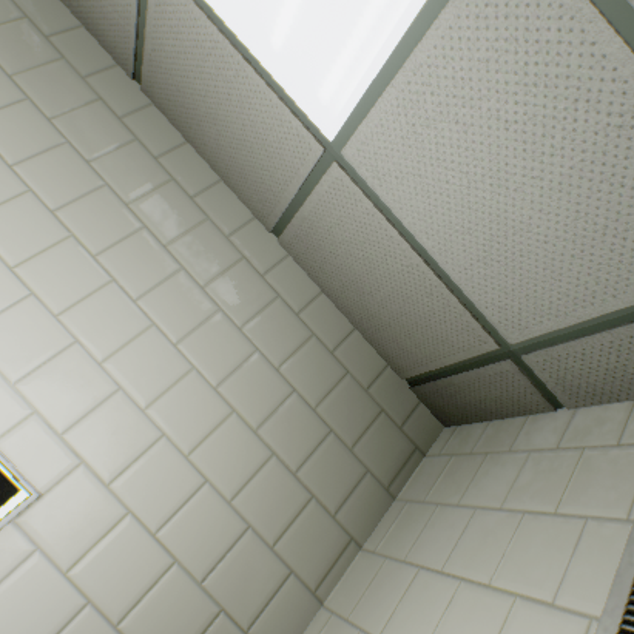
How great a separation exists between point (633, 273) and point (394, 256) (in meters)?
0.89

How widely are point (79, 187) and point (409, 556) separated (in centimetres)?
202

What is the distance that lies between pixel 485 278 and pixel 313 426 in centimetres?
109

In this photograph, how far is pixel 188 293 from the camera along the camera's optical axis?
229 centimetres

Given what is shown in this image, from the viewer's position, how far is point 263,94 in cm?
183

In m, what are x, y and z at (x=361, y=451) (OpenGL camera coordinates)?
(0.22, -0.61, -2.37)

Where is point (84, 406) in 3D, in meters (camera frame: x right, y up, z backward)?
(-0.86, -0.32, -2.06)

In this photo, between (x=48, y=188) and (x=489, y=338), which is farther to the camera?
(x=48, y=188)

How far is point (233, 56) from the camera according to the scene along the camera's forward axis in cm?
180

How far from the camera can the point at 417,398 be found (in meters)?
2.54

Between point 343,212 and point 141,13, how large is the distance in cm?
121

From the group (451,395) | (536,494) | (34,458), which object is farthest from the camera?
(451,395)

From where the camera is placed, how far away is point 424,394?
97.0 inches

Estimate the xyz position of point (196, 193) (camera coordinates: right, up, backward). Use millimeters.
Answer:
(-565, 606, -2418)

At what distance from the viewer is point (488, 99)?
1199 mm

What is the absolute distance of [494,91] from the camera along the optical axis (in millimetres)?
1173

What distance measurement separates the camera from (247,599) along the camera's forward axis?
208cm

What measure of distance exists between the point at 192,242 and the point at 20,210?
0.66m

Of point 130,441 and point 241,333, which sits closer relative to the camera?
point 130,441

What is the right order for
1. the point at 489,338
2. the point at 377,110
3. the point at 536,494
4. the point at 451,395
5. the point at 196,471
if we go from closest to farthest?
the point at 377,110 → the point at 536,494 → the point at 489,338 → the point at 196,471 → the point at 451,395

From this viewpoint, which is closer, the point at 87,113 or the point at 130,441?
the point at 130,441

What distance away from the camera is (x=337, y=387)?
7.91 ft

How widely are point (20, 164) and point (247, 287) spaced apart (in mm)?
1059
